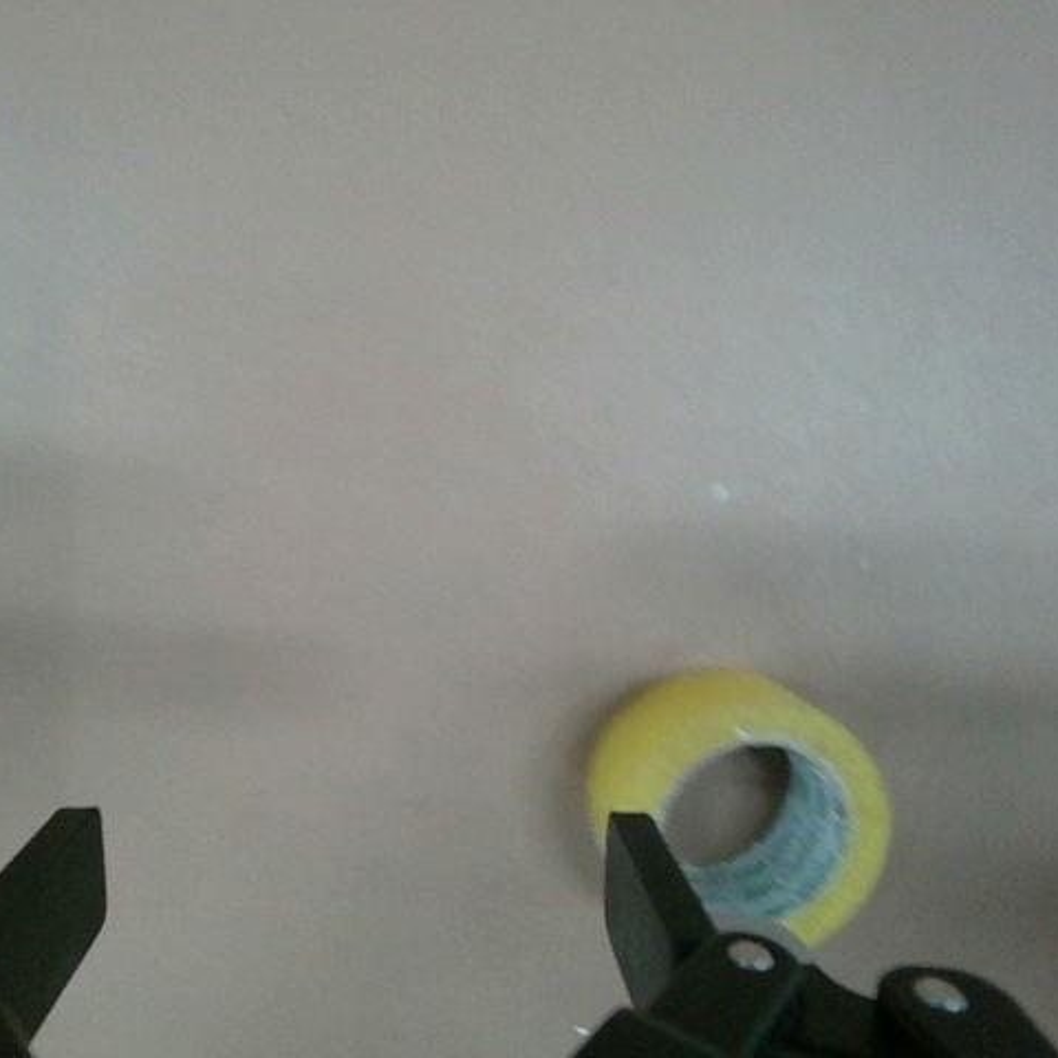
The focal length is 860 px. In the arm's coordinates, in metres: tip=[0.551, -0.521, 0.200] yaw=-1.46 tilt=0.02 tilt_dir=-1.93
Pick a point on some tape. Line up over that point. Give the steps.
Tape: at (810, 871)
Spot straight below the gripper: (374, 635)
Error right in the image ≈ 0.173 m
Error up in the image ≈ -0.091 m
Image right, in the arm's axes = (cos(yaw), sin(yaw)) = (cos(-1.46), sin(-1.46)) = (0.111, -0.994)
Image up, in the arm's axes = (-sin(yaw), cos(yaw)) = (0.994, 0.111)
Move = error right × image right + error up × image up = 0.173 × (0.111, -0.994) + (-0.091) × (0.994, 0.111) = (-0.071, -0.182) m
Goal = tip + move = (0.551, -0.521) + (-0.071, -0.182) = (0.480, -0.703) m
Length of the move = √((-0.071)² + (-0.182)²) = 0.195 m
Already lined up (within 0.02 m)? 0.195 ≥ 0.02, so no
